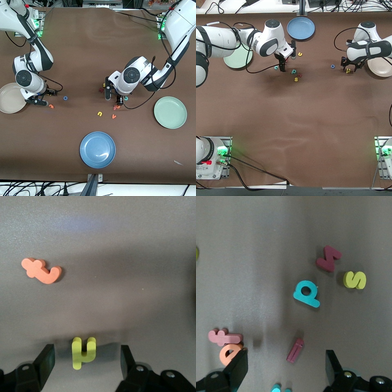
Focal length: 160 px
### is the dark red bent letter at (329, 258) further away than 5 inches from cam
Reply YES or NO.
YES

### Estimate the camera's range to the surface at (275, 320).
approx. 7.1 inches

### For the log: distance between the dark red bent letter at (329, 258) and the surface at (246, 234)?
approx. 3.8 inches

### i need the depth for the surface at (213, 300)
approx. 6.9 inches

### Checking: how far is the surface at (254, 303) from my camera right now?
approx. 7.0 inches

